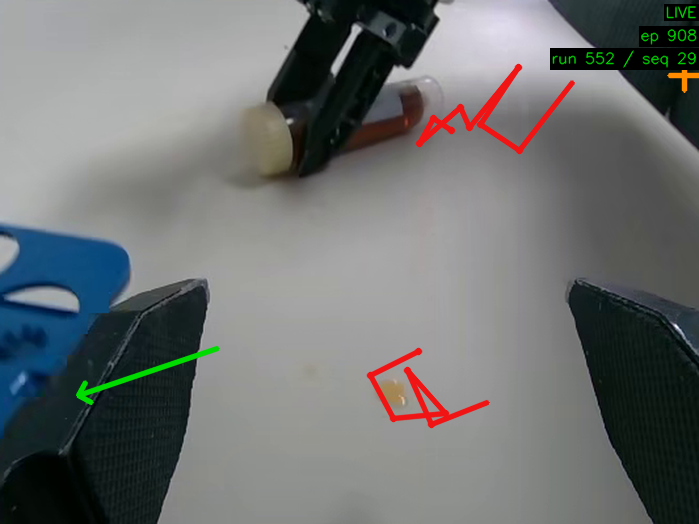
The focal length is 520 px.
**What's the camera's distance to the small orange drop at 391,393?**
164 mm

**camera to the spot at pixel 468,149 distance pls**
283 mm

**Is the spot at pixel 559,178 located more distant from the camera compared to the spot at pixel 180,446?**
Yes

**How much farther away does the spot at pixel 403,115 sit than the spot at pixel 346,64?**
52 mm

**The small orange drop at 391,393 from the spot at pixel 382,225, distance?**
87 mm

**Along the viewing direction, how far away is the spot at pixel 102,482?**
61 mm

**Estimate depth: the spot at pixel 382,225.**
229 mm

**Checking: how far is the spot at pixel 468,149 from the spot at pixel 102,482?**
257 mm

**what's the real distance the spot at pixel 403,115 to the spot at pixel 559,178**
90 mm

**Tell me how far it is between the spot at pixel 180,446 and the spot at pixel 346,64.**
197 mm

